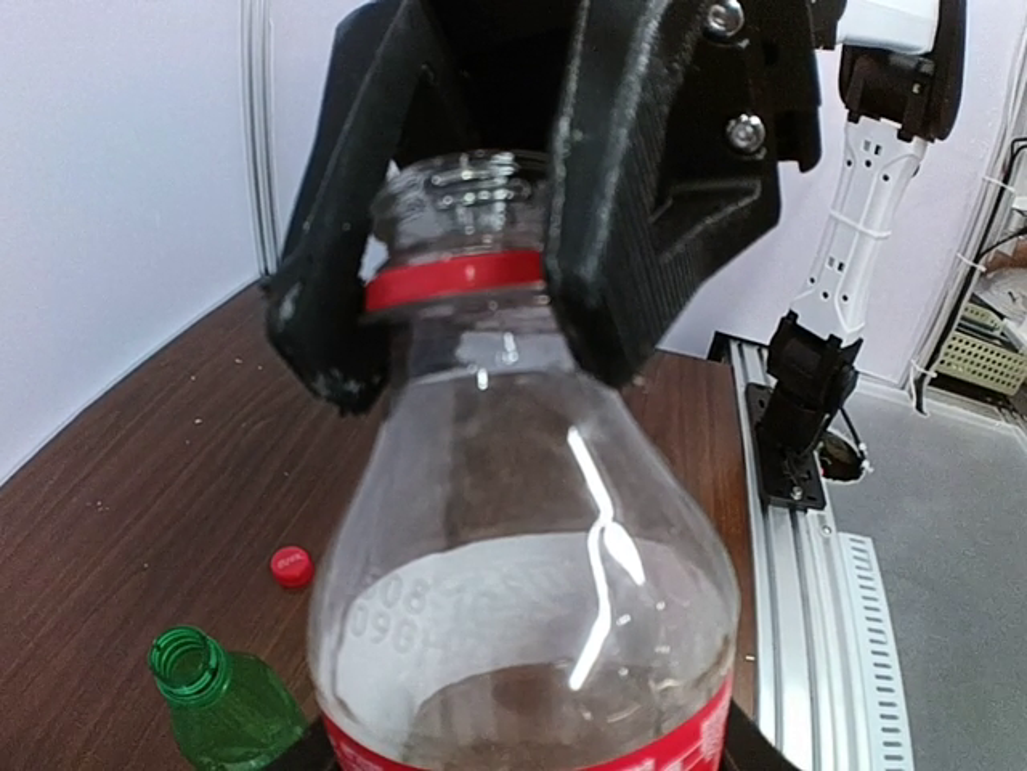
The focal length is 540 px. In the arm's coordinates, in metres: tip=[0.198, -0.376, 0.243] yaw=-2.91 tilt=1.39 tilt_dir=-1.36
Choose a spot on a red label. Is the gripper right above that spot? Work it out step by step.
Red label: at (694, 747)
Where the gripper would land: (533, 682)
Error right in the picture ≈ 0.017 m
Error up in the picture ≈ -0.025 m
Picture right, in the arm's axes = (cos(yaw), sin(yaw)) = (cos(-2.91), sin(-2.91)) = (-0.973, -0.230)
Picture up, in the arm's axes = (-sin(yaw), cos(yaw)) = (0.230, -0.973)
Move = error right × picture right + error up × picture up = 0.017 × (-0.973, -0.230) + (-0.025) × (0.230, -0.973) = (-0.022, 0.020) m
Target = tip + move = (0.198, -0.376) + (-0.022, 0.020) = (0.176, -0.356) m
Distance to move = √((-0.022)² + 0.020²) = 0.030 m
Lined up (within 0.02 m)? 0.030 ≥ 0.02, so no
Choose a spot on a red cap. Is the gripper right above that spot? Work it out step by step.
Red cap: at (291, 562)
Where the gripper would land: (533, 682)
Error right in the picture ≈ -0.160 m
Error up in the picture ≈ 0.177 m
Picture right, in the arm's axes = (cos(yaw), sin(yaw)) = (cos(-2.91), sin(-2.91)) = (-0.973, -0.230)
Picture up, in the arm's axes = (-sin(yaw), cos(yaw)) = (0.230, -0.973)
Move = error right × picture right + error up × picture up = -0.160 × (-0.973, -0.230) + 0.177 × (0.230, -0.973) = (0.196, -0.135) m
Target = tip + move = (0.198, -0.376) + (0.196, -0.135) = (0.394, -0.511) m
Distance to move = √(0.196² + (-0.135)²) = 0.238 m
Lined up (within 0.02 m)? 0.238 ≥ 0.02, so no
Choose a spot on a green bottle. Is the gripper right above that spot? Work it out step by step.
Green bottle: at (236, 718)
Where the gripper would land: (533, 682)
Error right in the picture ≈ -0.108 m
Error up in the picture ≈ 0.018 m (measured parallel to the ground, though from here the point appears below the landing spot)
Picture right, in the arm's axes = (cos(yaw), sin(yaw)) = (cos(-2.91), sin(-2.91)) = (-0.973, -0.230)
Picture up, in the arm's axes = (-sin(yaw), cos(yaw)) = (0.230, -0.973)
Move = error right × picture right + error up × picture up = -0.108 × (-0.973, -0.230) + 0.018 × (0.230, -0.973) = (0.109, 0.007) m
Target = tip + move = (0.198, -0.376) + (0.109, 0.007) = (0.307, -0.369) m
Distance to move = √(0.109² + 0.007²) = 0.109 m
Lined up (within 0.02 m)? 0.109 ≥ 0.02, so no
